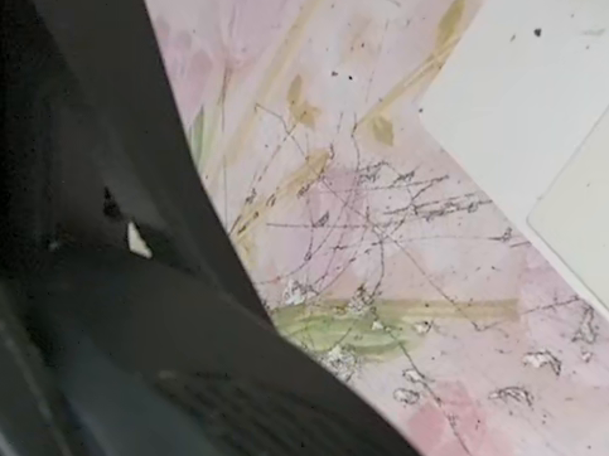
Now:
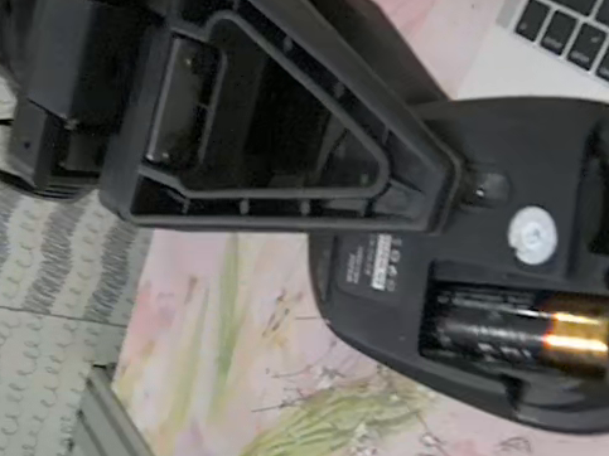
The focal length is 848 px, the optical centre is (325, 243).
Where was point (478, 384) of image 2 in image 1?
moved
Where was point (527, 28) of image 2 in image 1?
out of view
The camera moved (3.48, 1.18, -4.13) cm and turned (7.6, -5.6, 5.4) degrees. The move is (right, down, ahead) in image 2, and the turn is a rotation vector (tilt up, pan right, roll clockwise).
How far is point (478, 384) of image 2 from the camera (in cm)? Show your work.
Match in image 1: it moved, so can't triangulate
Depth ≈ 16.4 cm
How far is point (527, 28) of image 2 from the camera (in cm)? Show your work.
Match in image 1: out of view, so can't triangulate
Depth ≈ 39.2 cm
